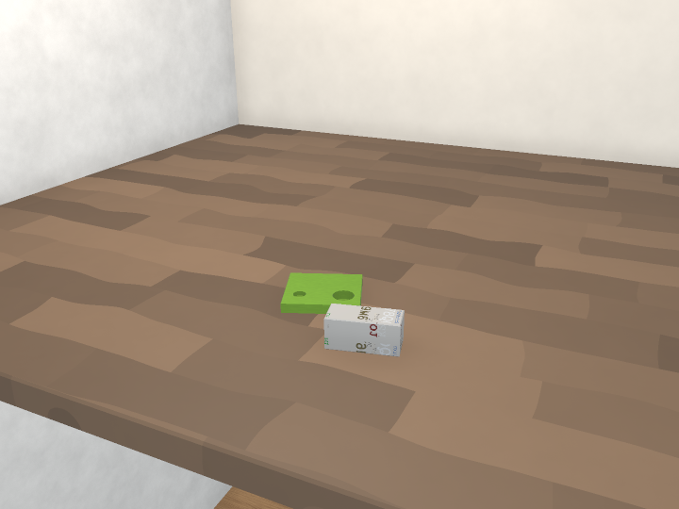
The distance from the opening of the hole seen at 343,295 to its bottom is 0.3 inches.
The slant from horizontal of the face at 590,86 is 90°.
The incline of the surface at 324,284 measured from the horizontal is 0°.
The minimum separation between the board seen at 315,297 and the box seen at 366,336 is 1.3 inches.
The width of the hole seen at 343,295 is 0.8 inches.
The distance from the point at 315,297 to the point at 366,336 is 3.6 inches.
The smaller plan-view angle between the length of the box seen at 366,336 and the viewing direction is 78°.
